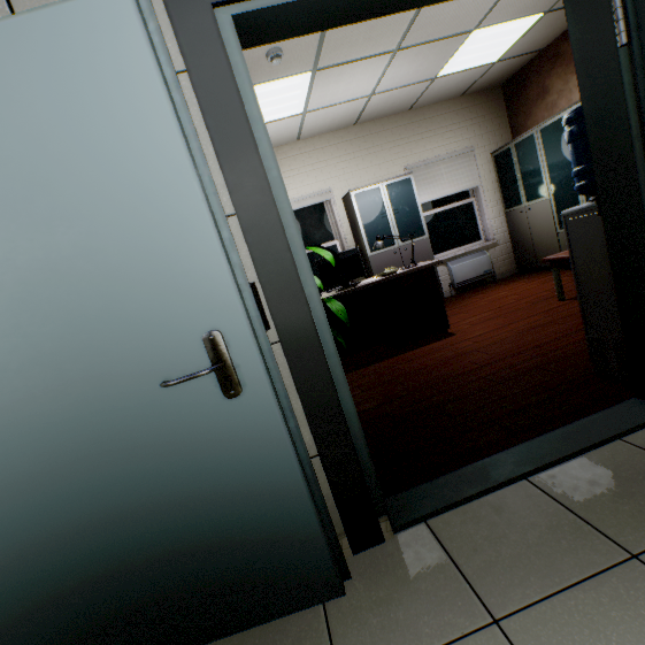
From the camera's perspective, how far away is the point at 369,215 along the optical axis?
5.93 metres

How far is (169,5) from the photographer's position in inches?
48.6

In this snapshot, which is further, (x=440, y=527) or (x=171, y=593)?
(x=440, y=527)

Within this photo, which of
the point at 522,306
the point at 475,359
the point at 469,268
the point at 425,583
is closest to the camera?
the point at 425,583

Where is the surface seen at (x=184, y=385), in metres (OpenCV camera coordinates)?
(-0.44, 0.20, 1.17)

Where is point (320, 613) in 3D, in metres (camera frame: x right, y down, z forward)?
(-0.01, 1.05, 1.29)

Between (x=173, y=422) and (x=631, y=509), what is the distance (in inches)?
65.0

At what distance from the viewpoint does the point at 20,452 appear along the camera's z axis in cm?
115

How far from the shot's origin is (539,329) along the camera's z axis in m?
3.52

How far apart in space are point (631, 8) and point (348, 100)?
14.3 ft

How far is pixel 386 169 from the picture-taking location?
6.47 meters

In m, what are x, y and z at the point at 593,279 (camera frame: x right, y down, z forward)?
(1.58, -0.24, 2.14)

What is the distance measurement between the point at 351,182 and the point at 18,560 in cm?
627

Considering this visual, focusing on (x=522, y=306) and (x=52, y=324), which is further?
(x=522, y=306)

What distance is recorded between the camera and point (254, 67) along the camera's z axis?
3801 mm

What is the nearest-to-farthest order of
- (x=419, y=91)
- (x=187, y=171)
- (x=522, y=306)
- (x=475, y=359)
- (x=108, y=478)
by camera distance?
1. (x=187, y=171)
2. (x=108, y=478)
3. (x=475, y=359)
4. (x=522, y=306)
5. (x=419, y=91)

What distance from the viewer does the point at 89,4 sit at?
103cm

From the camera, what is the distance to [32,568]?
120 centimetres

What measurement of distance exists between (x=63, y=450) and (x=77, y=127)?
3.19 feet

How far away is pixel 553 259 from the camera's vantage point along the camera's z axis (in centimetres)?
404

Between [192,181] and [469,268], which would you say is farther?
[469,268]

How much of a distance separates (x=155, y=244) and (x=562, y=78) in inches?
269

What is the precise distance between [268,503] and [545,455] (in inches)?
51.7
